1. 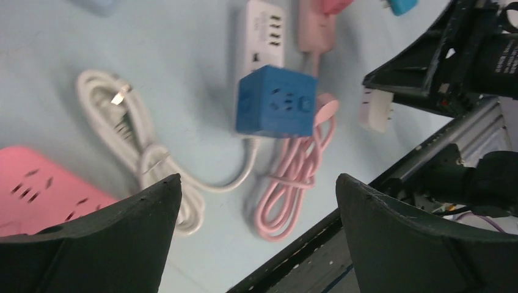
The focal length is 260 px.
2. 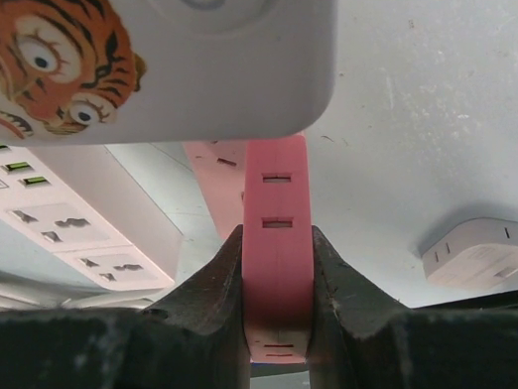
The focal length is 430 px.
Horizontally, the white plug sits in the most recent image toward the left.
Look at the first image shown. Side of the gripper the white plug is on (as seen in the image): right
